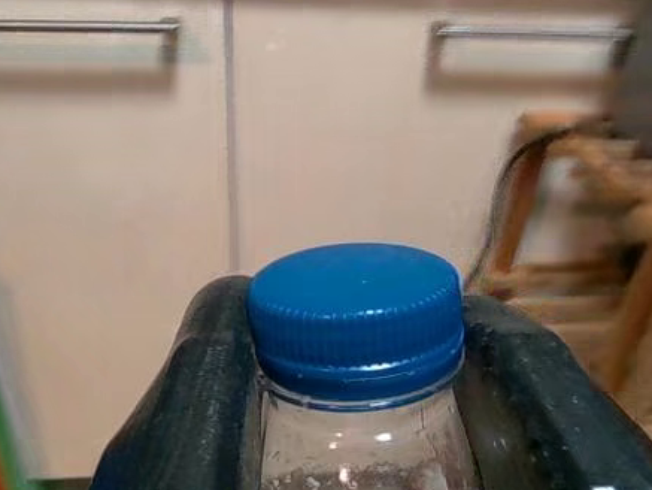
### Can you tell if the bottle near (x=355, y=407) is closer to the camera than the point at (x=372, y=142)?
Yes.

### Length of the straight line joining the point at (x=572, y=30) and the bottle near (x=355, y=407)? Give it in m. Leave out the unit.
0.588

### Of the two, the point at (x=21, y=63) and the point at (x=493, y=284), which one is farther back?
point at (x=493, y=284)

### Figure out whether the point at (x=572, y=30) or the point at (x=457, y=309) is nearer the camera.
point at (x=457, y=309)

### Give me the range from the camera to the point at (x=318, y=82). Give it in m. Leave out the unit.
0.577

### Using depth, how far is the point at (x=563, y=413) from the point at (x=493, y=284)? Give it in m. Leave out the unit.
0.644

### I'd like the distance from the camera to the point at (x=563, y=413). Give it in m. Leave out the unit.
0.063

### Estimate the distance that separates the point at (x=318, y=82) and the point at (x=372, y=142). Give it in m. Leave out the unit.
0.083

